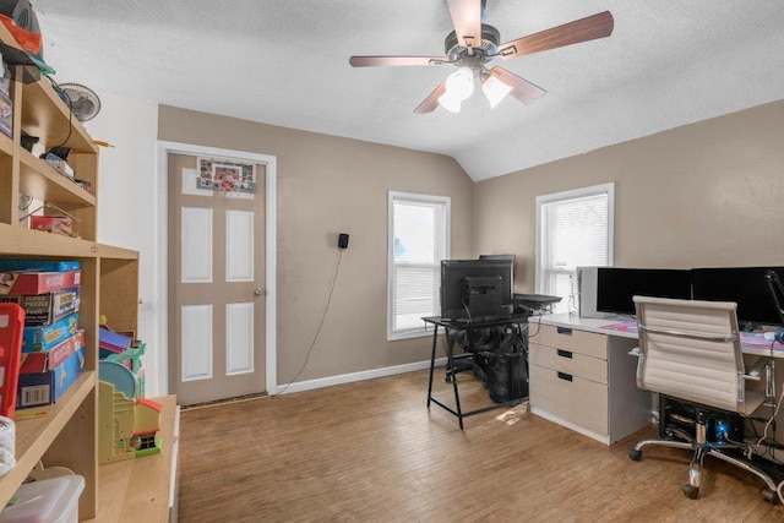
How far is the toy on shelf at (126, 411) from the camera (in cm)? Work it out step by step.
Endpoints: (116, 362), (116, 461)
True size ≈ 35.3 cm
Size in the image = 461 - 362 = 99 px
Focal length ≈ 370 px
Distance = focal length * true size / size in the image = 370 * 35.3 / 99 = 131.9 cm
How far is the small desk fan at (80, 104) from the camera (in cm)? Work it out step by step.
Endpoints: (67, 82), (87, 121)
True size ≈ 18.4 cm
Size in the image = sqrt((87 - 67)^2 + (121 - 82)^2) = 44 px
Distance = focal length * true size / size in the image = 370 * 18.4 / 44 = 154.7 cm
